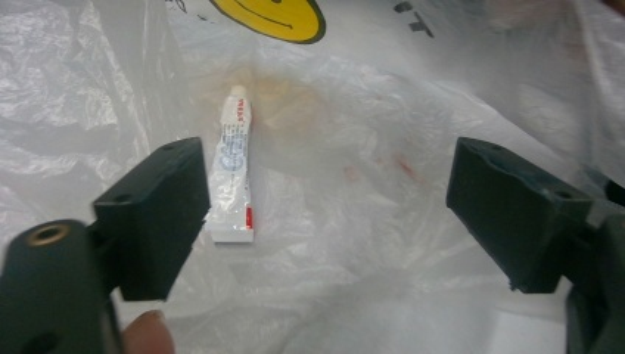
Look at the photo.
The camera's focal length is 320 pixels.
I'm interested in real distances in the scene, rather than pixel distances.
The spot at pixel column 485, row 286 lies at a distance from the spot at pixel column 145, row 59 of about 311 mm.
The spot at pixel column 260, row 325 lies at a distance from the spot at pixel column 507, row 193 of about 127 mm.
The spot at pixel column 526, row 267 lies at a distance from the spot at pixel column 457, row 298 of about 118 mm.
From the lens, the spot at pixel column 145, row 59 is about 276 mm away.
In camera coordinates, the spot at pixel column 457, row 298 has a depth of 180 mm.
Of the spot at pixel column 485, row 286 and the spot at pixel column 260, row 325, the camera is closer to the spot at pixel column 260, row 325.
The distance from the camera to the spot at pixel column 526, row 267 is 76 mm.
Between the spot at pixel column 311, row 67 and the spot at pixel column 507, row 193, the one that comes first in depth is the spot at pixel column 507, row 193.
